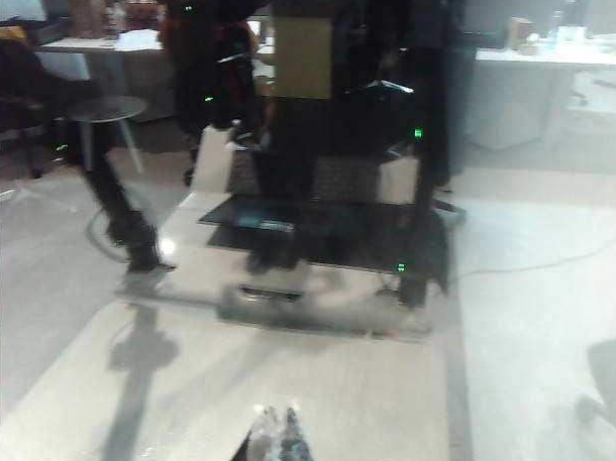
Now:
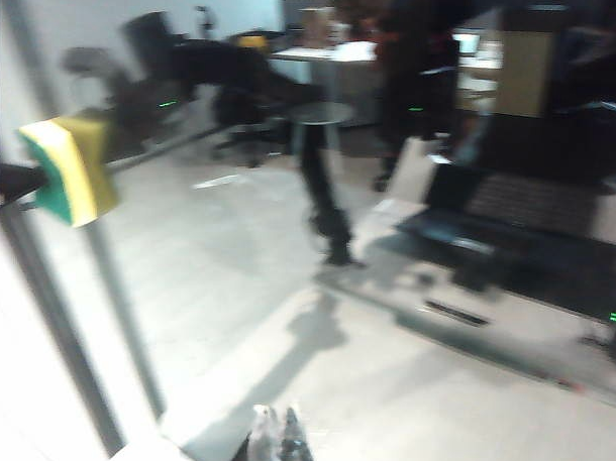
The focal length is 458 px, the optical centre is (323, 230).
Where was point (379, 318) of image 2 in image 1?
[199, 316]
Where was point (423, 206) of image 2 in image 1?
[228, 195]
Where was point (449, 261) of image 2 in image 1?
[260, 245]
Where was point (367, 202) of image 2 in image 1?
[174, 199]
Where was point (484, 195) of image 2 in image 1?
[284, 176]
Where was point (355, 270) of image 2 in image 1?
[165, 274]
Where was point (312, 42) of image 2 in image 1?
[87, 32]
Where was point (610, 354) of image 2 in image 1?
[400, 299]
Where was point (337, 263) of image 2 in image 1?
[142, 270]
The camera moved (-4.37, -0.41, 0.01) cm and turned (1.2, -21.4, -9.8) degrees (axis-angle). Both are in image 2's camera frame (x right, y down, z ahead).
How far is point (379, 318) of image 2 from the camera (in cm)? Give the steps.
Same point in image 1: (199, 316)
Lens distortion: small
Corrected for the turn = (199, 316) rotated by (-1.2, 21.4, 9.8) degrees = (359, 316)
Parallax in x = 359 - 379 = -20 px
Pixels from centre = 359 - 323 = 36 px
Depth = (focal length * move right - pixels from centre * move ahead) / parallax = (458 * (-4.37) - 36 * 0.01) / (-20) = (-2001.46 - 0.36) / (-20) = -2001.82 / (-20) = 100.1 cm
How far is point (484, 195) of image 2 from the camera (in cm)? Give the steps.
Same point in image 1: (284, 176)
Lens distortion: small
Corrected for the turn = (284, 176) rotated by (-1.2, 21.4, 9.8) degrees = (468, 193)
Parallax in x = 468 - 484 = -16 px
Pixels from centre = 468 - 323 = 145 px
Depth = (focal length * move right - pixels from centre * move ahead) / parallax = (458 * (-4.37) - 145 * 0.01) / (-16) = (-2001.46 - 1.45) / (-16) = -2002.91 / (-16) = 125.2 cm
